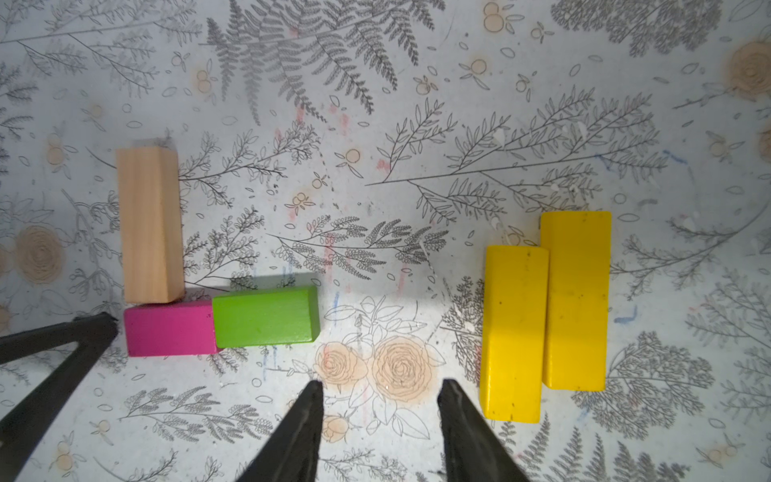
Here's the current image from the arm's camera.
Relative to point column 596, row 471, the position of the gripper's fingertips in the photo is higher.
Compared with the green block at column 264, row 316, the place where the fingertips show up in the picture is lower.
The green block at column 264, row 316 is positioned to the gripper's left.
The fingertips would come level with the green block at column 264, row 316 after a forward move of 6.2 centimetres.
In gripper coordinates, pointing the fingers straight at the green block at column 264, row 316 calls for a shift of 7.1 centimetres left and 2.2 centimetres down.
